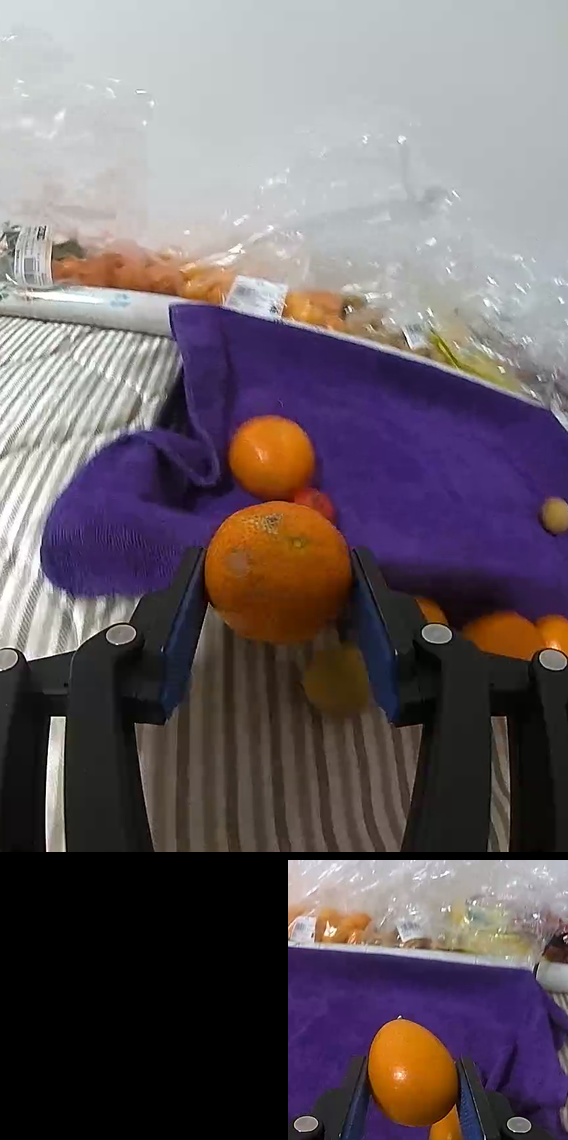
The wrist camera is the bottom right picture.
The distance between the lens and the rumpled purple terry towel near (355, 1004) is 0.310 meters.
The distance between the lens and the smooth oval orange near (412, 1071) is 0.098 meters.
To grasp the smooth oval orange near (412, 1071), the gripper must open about 0.031 meters.
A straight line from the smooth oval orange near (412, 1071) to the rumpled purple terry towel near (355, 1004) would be 0.220 meters long.
